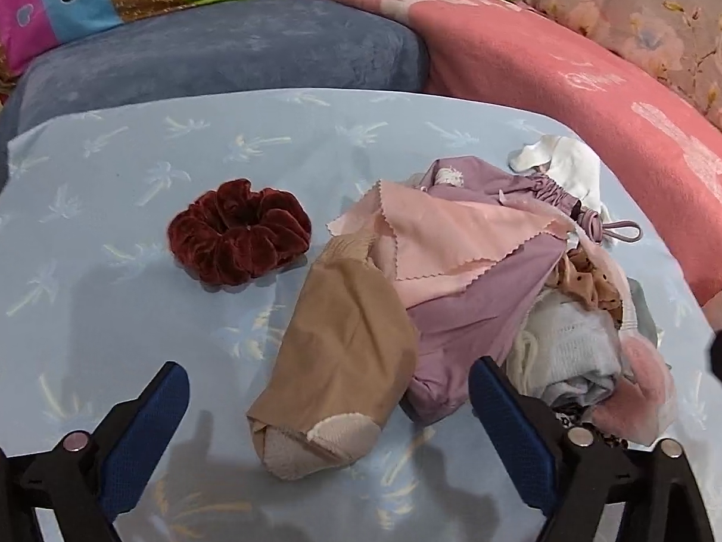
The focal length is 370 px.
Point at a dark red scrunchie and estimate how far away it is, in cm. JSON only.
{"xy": [237, 237], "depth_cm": 18.7}
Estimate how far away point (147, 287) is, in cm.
19.5
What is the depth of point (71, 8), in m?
0.445
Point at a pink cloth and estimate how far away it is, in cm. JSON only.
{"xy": [441, 239], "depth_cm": 16.6}
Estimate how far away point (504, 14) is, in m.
0.605
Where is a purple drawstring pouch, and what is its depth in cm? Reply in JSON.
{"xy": [476, 299], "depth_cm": 14.9}
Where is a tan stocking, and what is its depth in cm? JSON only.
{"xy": [339, 353], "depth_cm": 13.4}
